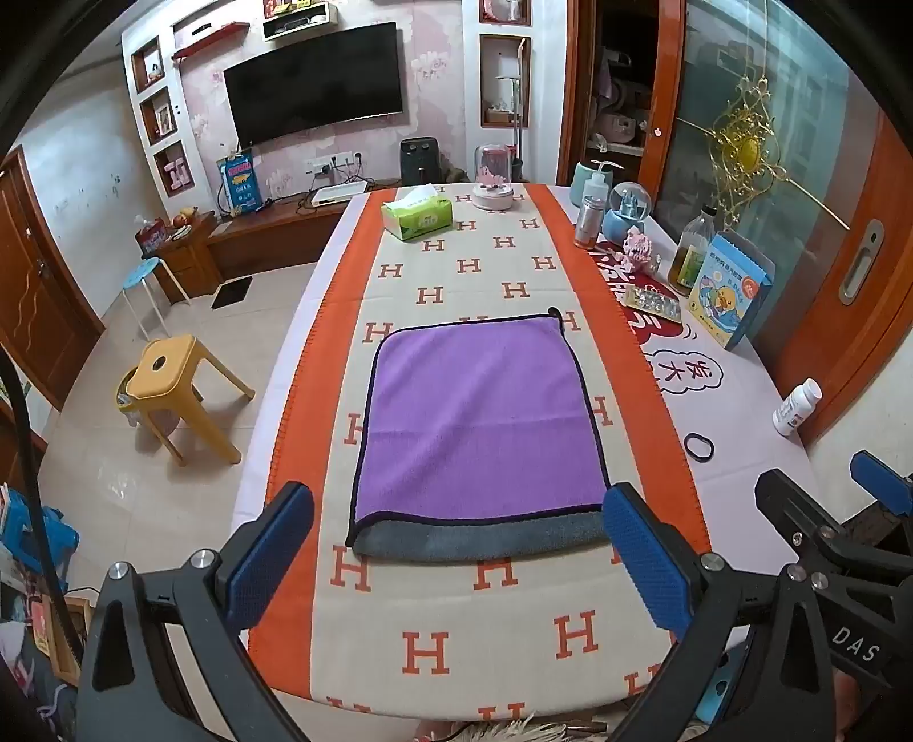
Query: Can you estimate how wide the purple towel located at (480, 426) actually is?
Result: ~29 centimeters
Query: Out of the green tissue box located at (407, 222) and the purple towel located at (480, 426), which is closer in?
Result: the purple towel
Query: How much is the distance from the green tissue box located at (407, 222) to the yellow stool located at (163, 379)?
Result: ~98 centimeters
